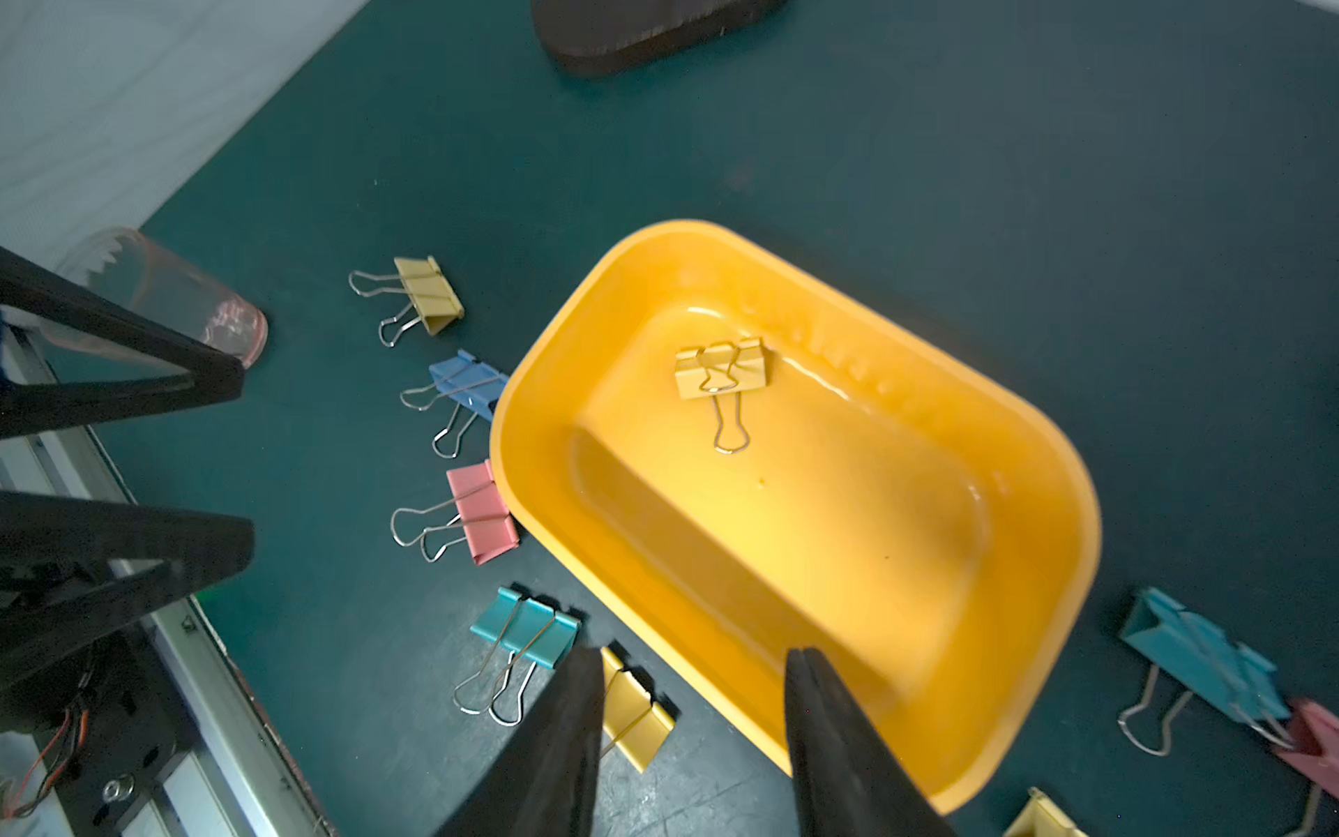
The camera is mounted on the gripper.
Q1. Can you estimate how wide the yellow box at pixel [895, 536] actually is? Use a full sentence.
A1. In reality, the yellow box at pixel [895, 536] is 163 mm wide.

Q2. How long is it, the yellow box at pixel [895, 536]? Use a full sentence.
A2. The real-world length of the yellow box at pixel [895, 536] comes to approximately 244 mm.

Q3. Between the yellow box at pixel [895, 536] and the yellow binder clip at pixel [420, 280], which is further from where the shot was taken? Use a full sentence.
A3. Comparing the yellow binder clip at pixel [420, 280] with the yellow box at pixel [895, 536], the object at greater depth is the yellow binder clip.

